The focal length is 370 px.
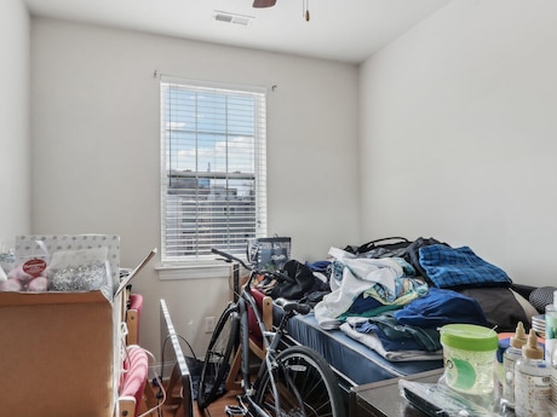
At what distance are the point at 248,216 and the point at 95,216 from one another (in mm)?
1213

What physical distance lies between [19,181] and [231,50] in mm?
1916

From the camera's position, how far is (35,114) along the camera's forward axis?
106 inches

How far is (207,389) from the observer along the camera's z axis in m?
2.43

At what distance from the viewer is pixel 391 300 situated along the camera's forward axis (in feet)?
5.90

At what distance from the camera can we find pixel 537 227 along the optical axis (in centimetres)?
203

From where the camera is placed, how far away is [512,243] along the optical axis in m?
2.16

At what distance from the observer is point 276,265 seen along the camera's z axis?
9.63ft

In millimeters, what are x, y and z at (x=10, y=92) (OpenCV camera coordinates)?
(-1603, -691, 2243)

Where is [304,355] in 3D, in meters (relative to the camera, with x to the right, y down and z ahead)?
(0.11, 0.63, 1.56)

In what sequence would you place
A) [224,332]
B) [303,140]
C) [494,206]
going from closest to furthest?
[494,206]
[224,332]
[303,140]

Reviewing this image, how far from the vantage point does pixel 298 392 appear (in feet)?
5.24

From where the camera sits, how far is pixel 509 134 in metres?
2.19

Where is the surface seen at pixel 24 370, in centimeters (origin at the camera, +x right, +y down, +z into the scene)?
(-55, 35, 79)

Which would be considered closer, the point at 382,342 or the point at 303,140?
the point at 382,342

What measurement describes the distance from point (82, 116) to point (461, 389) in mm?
2940

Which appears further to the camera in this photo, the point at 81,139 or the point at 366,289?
the point at 81,139

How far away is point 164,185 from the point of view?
301 cm

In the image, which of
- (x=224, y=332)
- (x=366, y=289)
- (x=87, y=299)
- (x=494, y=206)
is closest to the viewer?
(x=87, y=299)

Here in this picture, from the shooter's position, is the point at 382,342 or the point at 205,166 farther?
the point at 205,166

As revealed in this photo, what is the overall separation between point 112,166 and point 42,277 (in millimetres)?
2128

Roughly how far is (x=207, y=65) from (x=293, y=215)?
57.8 inches

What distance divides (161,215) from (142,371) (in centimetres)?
179
